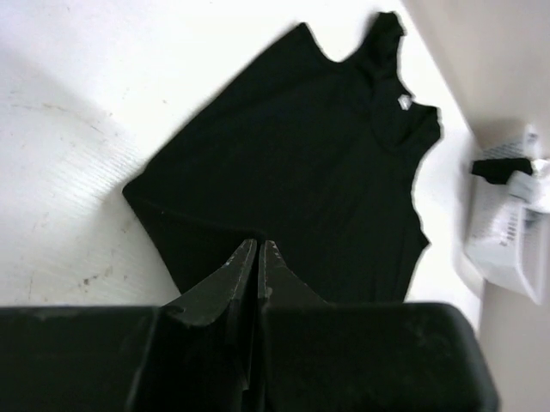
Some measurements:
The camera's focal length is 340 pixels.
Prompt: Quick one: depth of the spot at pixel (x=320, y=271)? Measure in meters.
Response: Around 0.40 m.

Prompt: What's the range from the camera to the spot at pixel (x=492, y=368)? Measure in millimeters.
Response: Around 754 mm.

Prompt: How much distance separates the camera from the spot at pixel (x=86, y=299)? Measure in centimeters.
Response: Around 23 cm.

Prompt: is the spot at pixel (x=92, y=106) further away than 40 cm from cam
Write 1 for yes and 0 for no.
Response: 0

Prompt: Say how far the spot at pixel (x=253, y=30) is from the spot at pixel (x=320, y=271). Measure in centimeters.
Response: Around 27 cm.

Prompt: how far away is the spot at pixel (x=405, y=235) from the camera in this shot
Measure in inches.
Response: Around 21 in.

